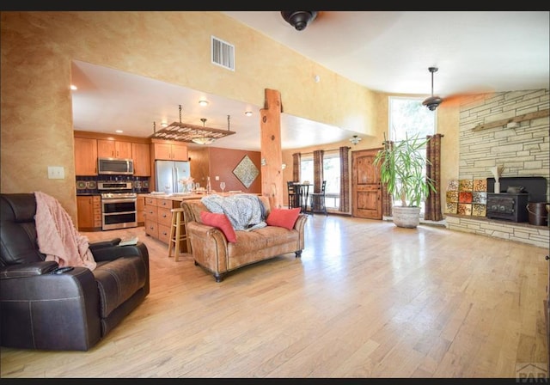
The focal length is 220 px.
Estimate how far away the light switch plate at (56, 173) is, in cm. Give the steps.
Opposite edges: (47, 172), (64, 173)
Real size ≈ 16.7 cm
Size in pixels = √((64 − 47)² + (173 − 172)²) = 17 px
Distance = focal length × real size / size in pixels = 220 × 16.7 / 17 = 216.1 cm
